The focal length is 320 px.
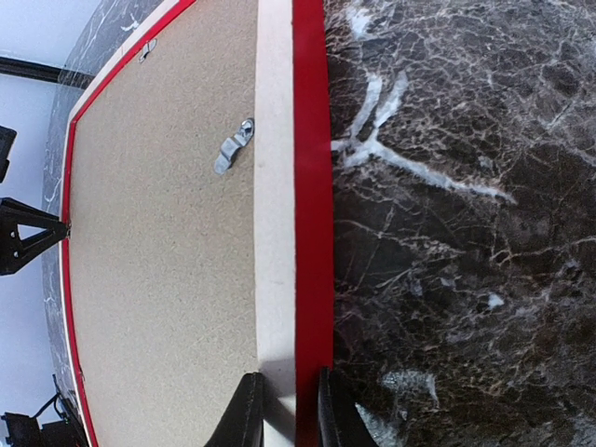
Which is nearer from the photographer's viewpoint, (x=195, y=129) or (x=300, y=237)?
(x=300, y=237)

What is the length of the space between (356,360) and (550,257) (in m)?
0.066

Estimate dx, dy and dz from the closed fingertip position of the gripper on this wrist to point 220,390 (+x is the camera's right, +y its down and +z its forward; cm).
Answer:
(-3.0, 2.0, 2.9)

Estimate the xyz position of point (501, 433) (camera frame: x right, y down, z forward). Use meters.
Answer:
(0.060, 0.059, 0.063)

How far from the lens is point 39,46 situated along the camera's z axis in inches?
18.73

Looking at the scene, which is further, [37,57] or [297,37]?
[37,57]

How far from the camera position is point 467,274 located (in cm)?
7.5

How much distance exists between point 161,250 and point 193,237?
3.0 centimetres

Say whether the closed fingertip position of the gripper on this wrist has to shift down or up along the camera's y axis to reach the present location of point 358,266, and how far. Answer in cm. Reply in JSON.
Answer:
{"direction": "up", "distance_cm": 3.9}

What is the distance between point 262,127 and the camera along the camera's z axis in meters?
0.098

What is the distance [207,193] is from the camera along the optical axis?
131mm

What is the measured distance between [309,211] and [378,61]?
2.13 inches

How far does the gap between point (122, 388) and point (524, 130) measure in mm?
276

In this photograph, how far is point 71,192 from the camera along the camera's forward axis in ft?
0.958

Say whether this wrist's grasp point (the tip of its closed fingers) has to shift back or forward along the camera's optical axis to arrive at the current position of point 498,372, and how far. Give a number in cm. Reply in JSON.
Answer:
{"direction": "back", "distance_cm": 2.7}

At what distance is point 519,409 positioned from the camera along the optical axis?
0.061m

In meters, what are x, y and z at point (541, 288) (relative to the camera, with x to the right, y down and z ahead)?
(0.063, 0.016, 0.062)

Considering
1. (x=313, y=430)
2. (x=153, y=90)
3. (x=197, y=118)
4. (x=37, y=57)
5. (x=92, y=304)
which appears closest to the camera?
(x=313, y=430)

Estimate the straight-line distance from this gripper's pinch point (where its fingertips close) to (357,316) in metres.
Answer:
0.031

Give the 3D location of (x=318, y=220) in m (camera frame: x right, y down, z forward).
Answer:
(0.008, -0.001, 0.095)

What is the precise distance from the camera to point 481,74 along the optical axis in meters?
0.071

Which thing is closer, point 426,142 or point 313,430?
point 313,430

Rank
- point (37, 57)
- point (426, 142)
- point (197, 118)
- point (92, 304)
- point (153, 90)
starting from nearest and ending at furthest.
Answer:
point (426, 142)
point (197, 118)
point (153, 90)
point (92, 304)
point (37, 57)

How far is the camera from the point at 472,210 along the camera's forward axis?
7.5 cm

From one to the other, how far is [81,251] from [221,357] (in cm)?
21.4

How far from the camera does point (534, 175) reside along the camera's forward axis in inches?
2.51

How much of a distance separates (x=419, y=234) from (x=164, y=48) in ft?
0.592
